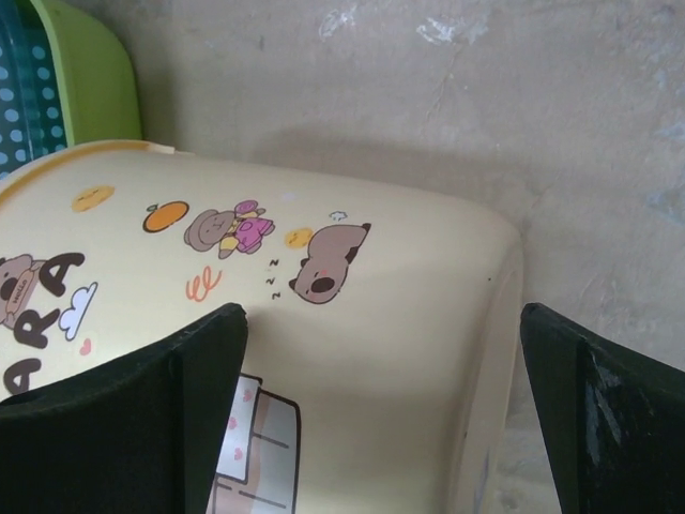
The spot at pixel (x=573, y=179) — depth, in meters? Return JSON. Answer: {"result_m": 0.263}
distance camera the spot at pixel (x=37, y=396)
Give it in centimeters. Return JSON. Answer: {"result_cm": 8.4}
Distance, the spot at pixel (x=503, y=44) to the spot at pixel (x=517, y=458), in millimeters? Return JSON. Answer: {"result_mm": 278}
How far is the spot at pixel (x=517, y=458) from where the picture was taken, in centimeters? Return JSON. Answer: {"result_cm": 32.1}
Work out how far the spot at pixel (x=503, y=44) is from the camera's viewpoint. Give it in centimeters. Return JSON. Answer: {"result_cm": 26.7}
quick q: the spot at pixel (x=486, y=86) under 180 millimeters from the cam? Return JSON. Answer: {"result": false}
